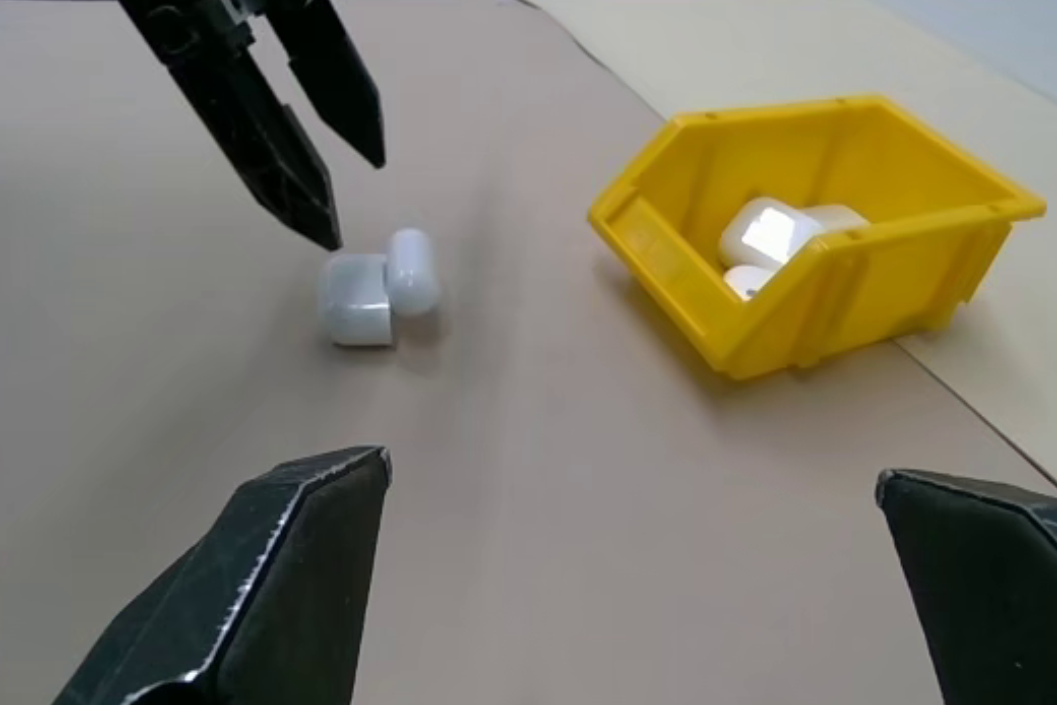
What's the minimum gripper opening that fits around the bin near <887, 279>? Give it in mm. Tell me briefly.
Something like 148 mm.

